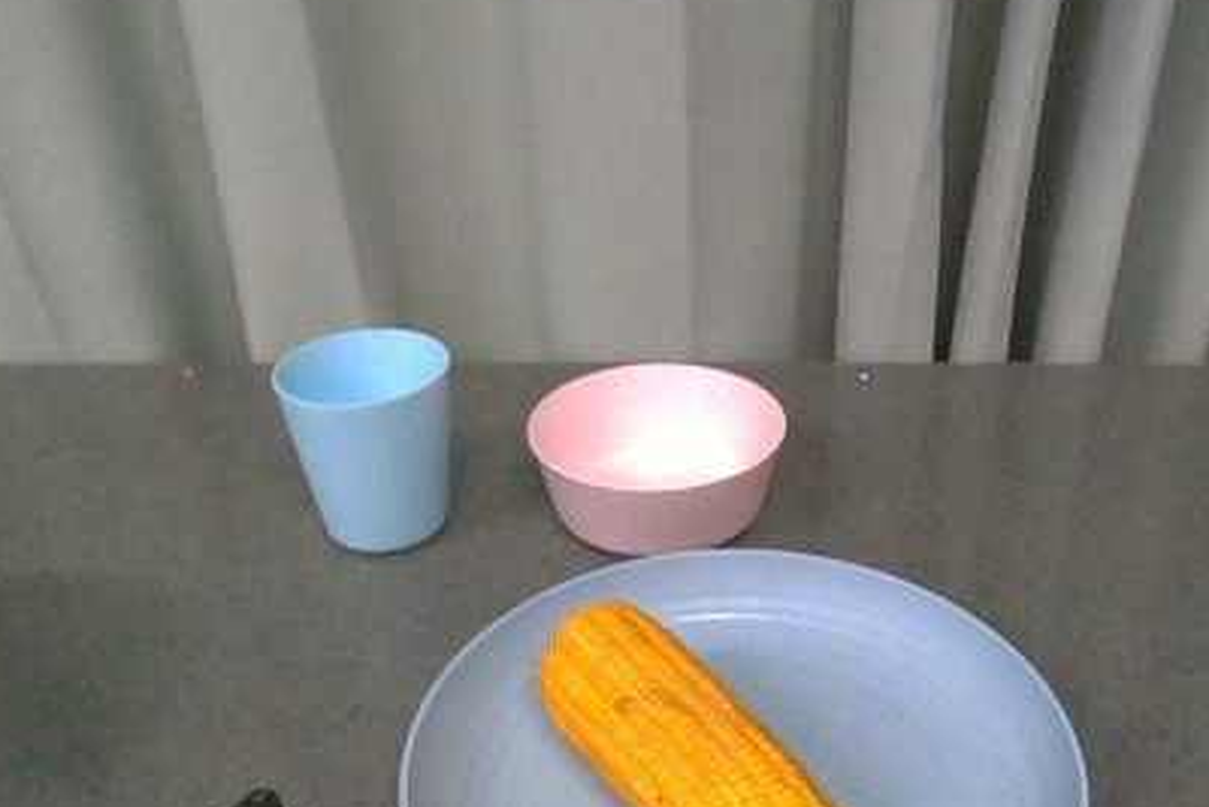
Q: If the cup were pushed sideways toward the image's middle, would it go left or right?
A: right
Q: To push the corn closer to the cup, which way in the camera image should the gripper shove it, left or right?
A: left
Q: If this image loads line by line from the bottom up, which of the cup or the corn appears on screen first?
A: the corn
